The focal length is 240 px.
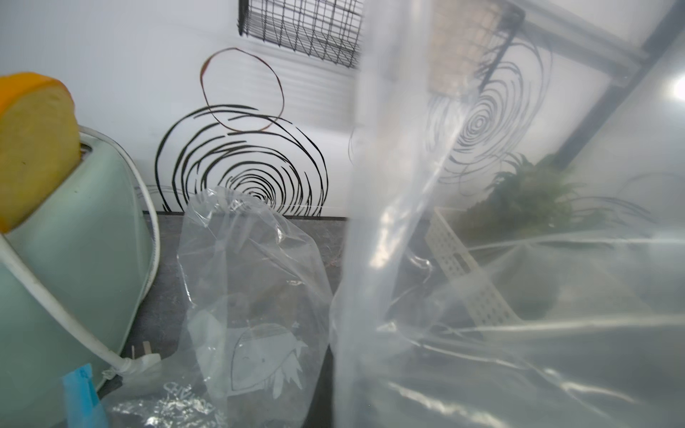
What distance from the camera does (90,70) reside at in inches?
12.32

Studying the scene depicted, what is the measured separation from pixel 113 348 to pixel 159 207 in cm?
27.7

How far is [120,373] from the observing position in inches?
8.13

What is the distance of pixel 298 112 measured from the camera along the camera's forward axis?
41.5 centimetres

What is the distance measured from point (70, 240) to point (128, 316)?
118mm

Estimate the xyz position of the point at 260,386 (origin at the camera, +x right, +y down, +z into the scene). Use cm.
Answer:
(-9.1, 18.1, 27.1)

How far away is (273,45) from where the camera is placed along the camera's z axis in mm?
344

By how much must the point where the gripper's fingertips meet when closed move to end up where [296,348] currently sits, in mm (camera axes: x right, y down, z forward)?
(-57, 111, 217)

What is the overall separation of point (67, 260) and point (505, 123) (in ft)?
2.308

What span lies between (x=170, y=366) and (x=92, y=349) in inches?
2.61

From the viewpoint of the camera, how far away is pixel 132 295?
273mm

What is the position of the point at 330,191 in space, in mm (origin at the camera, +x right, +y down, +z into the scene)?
(-21, -52, 536)

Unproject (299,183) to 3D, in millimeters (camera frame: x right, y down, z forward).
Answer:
(-85, -64, 501)

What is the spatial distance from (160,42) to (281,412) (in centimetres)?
45.0

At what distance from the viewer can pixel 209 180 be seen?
444 mm

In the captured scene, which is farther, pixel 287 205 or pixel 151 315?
pixel 287 205

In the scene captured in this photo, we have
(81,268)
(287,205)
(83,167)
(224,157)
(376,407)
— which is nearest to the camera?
(376,407)

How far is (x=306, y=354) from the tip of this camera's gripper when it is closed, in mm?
248

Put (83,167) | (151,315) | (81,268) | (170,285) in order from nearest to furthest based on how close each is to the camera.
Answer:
(81,268) → (83,167) → (151,315) → (170,285)

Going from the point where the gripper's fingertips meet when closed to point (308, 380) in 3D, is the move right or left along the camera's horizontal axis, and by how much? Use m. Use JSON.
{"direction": "left", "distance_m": 0.038}

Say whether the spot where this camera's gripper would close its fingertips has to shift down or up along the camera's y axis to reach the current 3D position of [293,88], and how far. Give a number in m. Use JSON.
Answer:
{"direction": "up", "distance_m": 0.244}

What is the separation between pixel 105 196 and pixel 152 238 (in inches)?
4.30

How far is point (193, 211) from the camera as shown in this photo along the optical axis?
28.6 cm

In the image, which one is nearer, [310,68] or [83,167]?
[83,167]

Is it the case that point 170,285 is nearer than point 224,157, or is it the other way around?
point 170,285

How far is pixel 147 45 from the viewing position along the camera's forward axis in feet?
1.023

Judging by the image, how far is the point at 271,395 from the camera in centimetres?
26.8
